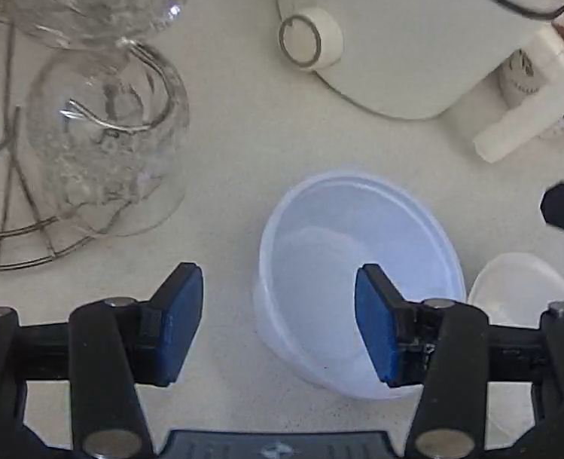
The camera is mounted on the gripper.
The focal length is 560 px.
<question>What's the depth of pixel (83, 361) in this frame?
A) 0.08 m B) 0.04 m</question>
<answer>A</answer>
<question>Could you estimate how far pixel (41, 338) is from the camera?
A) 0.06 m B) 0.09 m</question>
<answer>B</answer>
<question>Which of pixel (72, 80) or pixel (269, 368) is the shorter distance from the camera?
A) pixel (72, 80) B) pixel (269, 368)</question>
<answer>A</answer>
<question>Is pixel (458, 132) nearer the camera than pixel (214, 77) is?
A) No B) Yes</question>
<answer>A</answer>
